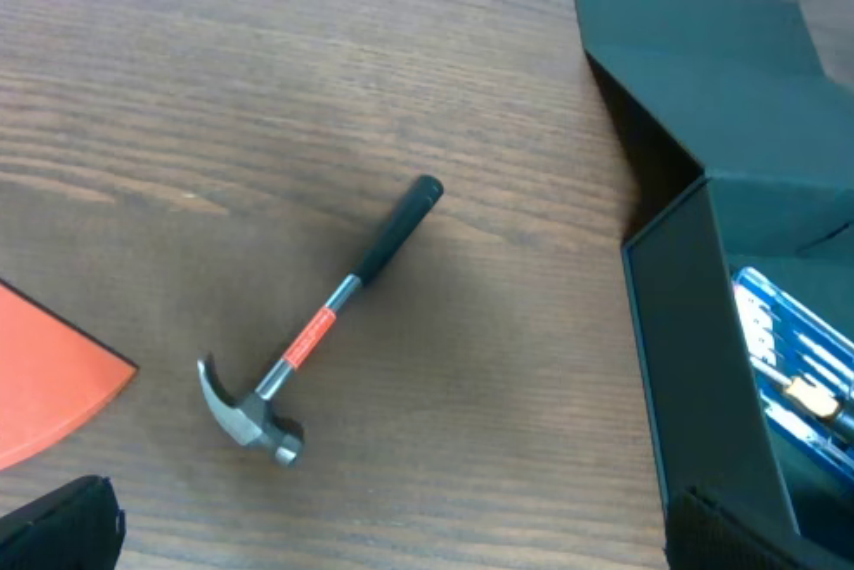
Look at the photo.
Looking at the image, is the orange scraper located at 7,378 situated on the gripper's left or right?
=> Left.
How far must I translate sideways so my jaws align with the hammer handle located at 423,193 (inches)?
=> 0.6in right.
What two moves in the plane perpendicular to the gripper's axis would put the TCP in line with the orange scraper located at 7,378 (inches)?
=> 7.0in left, then 2.7in down.
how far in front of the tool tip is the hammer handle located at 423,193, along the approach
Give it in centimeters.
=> About 25.8cm.
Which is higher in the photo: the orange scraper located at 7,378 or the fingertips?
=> The orange scraper located at 7,378.
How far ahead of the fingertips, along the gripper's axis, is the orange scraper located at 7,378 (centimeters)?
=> About 14.6cm.
